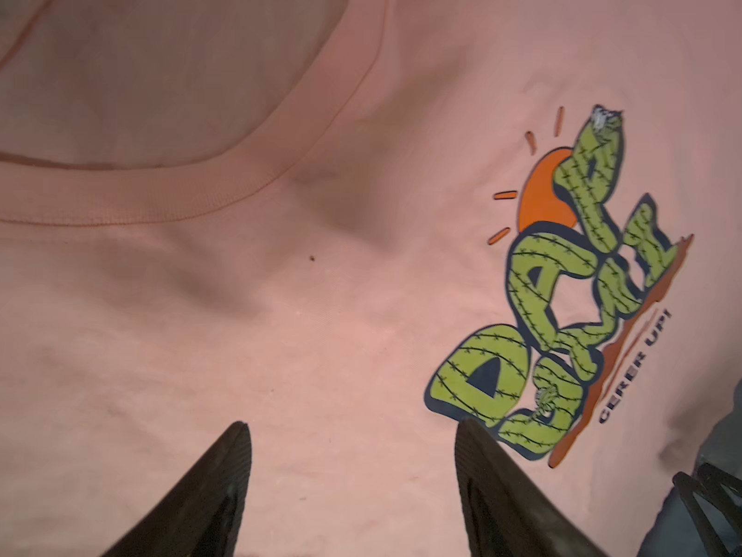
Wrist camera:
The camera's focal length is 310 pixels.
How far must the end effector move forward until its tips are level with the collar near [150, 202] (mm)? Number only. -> 43
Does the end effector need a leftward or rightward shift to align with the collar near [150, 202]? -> left
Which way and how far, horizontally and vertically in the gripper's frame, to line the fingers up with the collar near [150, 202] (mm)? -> 68 to the left, 58 up
